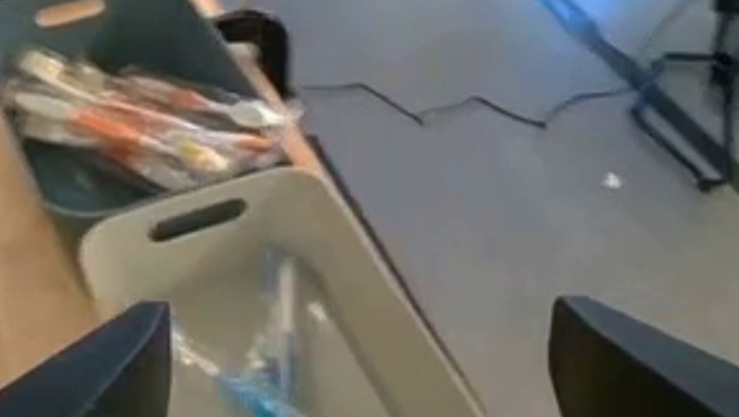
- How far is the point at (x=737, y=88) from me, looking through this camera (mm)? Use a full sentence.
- The range from the camera to the point at (x=737, y=88) is 1667 mm.
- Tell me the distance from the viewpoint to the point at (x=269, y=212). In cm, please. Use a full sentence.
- From the lens, the point at (x=269, y=212) is about 47.1 cm away.
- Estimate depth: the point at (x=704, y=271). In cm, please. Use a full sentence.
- The point at (x=704, y=271) is at a depth of 170.4 cm.
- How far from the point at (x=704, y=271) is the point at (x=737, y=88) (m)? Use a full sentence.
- Taking depth into account, the point at (x=737, y=88) and the point at (x=704, y=271) are 0.362 m apart.
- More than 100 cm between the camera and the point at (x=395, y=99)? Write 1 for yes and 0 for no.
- 1
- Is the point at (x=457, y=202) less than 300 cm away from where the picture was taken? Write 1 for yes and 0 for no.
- 1
